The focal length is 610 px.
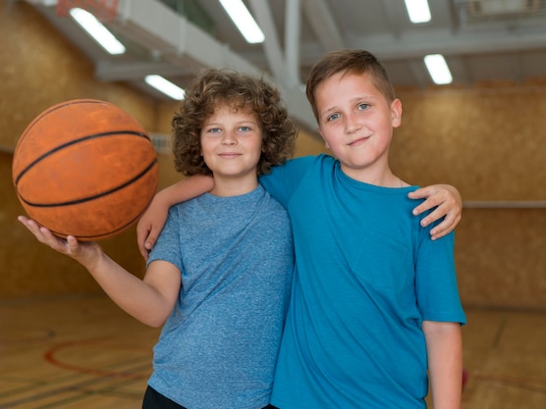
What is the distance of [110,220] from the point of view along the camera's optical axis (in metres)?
1.35

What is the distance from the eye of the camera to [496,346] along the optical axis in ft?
20.9

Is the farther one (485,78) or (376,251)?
(485,78)

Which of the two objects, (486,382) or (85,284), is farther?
(85,284)

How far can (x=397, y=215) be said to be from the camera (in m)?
1.42

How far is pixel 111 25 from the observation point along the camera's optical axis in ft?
17.3

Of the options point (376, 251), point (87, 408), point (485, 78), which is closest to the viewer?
point (376, 251)

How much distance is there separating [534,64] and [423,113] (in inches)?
80.9

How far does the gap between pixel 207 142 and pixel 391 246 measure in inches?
21.1

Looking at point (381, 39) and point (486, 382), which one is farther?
point (381, 39)

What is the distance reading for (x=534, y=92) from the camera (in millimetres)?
10838

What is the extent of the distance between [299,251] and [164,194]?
40 cm

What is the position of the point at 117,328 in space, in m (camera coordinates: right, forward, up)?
(-1.72, 6.82, -1.37)

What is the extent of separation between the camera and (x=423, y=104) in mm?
11381

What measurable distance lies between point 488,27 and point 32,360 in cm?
730

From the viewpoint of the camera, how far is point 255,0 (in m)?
6.33

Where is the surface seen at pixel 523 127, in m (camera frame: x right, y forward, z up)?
(4.44, 10.84, 1.35)

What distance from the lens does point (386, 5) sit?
8.37 meters

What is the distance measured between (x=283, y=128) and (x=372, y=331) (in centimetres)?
61

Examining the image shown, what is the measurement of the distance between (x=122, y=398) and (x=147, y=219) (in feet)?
7.82

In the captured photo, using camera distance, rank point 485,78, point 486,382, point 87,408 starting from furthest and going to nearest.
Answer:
1. point 485,78
2. point 486,382
3. point 87,408

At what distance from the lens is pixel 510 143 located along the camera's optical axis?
10.9m

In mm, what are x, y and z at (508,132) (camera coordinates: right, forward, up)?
(4180, 10895, 1274)
